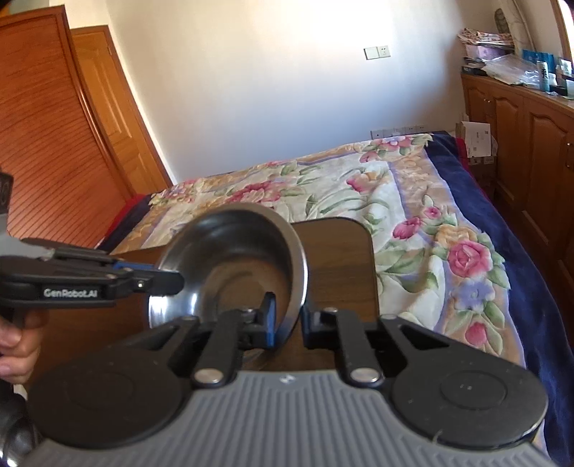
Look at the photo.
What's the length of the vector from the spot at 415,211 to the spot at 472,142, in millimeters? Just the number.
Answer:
1088
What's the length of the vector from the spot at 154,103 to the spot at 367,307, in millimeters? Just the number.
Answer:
2231
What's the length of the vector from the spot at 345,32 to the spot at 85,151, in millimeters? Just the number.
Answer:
1599
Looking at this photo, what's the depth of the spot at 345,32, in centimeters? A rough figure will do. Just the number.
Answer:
124
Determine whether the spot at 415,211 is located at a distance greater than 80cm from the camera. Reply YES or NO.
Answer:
NO
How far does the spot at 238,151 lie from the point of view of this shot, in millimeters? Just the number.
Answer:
1886
